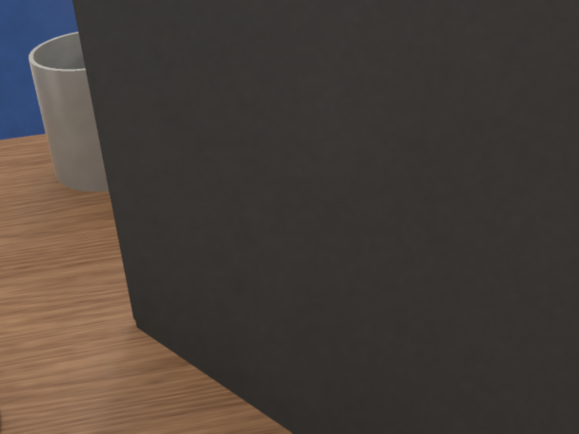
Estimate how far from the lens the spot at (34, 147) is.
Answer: 0.680 m from the camera.
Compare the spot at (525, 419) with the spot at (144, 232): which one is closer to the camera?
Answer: The spot at (525, 419) is nearer.
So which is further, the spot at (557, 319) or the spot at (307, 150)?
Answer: It would be the spot at (307, 150).
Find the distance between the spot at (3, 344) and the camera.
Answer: I'd estimate 0.466 m.
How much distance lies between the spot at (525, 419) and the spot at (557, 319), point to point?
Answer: Somewhere around 0.046 m.
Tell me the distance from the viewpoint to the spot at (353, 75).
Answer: About 0.273 m.
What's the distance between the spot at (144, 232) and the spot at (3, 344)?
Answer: 0.118 m
